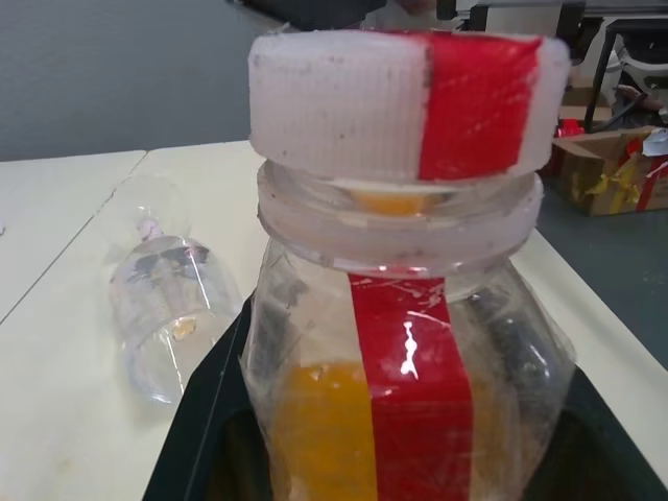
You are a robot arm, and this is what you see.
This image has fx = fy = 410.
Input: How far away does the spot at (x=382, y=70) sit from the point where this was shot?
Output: 6 cm
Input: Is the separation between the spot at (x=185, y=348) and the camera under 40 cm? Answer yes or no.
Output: yes
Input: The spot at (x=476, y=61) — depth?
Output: 6 cm
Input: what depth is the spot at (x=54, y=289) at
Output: 32 cm
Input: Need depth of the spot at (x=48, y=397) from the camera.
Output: 23 cm
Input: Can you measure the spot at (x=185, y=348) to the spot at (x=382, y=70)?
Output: 22 cm
